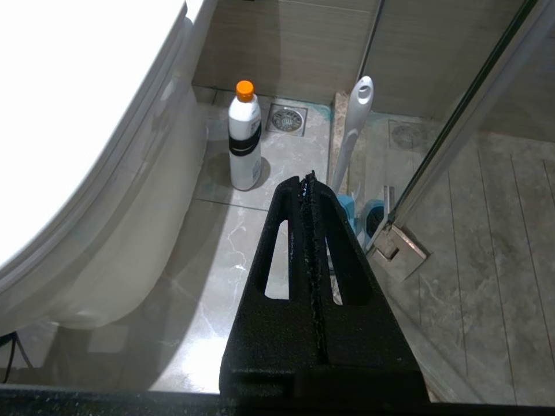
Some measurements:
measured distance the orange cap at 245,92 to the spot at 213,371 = 48.2 cm
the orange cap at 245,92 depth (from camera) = 62.9 cm
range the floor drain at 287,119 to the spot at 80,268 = 65.4 cm
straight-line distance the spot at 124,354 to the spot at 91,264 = 25.3 cm
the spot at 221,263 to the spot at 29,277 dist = 42.7 cm
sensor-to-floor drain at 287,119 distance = 92.5 cm
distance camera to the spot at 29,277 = 31.6 cm
